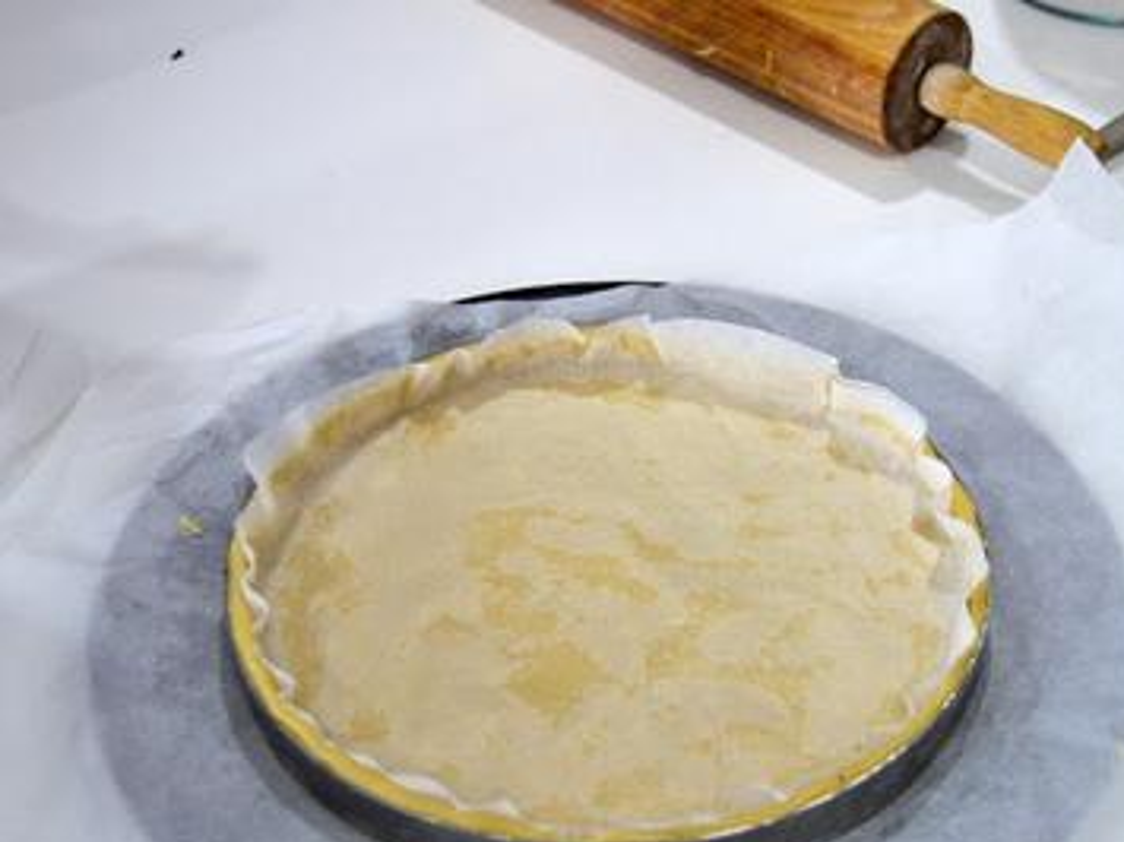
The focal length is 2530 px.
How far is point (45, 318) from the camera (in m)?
0.998
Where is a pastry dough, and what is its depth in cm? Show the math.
Location: (609, 580)
Endpoints: (235, 580), (983, 580)
Apparent span = 983 - 235 = 748 px
Real span ≈ 25.2 cm
Distance from the camera = focal length * real span / apparent span = 2530 * 25.2 / 748 = 85.2 cm
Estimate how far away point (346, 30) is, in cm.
120.2
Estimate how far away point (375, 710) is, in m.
0.805
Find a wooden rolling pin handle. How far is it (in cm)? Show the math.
Location: (1005, 115)
Endpoints: (922, 80), (1100, 153)
Apparent span = sqrt((1100 - 922)^2 + (153 - 80)^2) = 192 px
Real span ≈ 8.1 cm
Distance from the camera = focal length * real span / apparent span = 2530 * 8.1 / 192 = 106.7 cm
